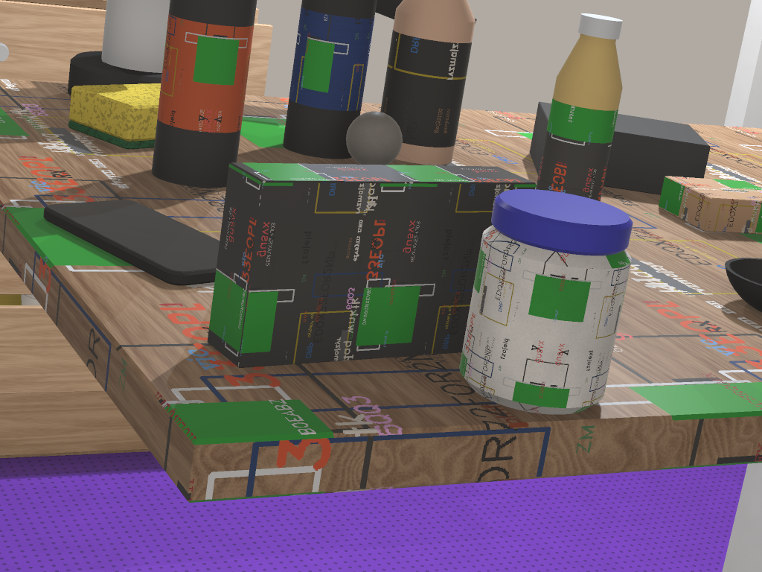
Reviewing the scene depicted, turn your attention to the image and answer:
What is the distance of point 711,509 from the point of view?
2761 mm

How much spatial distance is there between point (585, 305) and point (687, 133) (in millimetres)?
645

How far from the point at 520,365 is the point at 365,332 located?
0.087 meters

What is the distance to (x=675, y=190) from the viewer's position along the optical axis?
1.202 metres

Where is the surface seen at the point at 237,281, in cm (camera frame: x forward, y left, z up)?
(71.8, 6.9, 0.2)

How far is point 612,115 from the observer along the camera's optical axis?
3.521ft

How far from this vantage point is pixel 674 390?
30.96 inches

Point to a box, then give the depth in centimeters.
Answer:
(349, 260), 73.4 centimeters

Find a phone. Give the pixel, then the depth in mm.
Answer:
[141,238], 880 mm

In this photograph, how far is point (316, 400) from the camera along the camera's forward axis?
69.6 cm

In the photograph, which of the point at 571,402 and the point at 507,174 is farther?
the point at 507,174

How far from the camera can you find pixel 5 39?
2.197 meters

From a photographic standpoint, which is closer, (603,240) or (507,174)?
(603,240)

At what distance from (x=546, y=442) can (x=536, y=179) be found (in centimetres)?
56.9

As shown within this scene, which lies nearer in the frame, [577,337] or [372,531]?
[577,337]

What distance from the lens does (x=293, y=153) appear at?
1.215 metres

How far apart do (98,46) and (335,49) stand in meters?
1.154

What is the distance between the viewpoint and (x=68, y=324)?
80.0cm

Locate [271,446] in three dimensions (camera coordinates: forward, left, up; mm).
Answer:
(648, 47, -70)
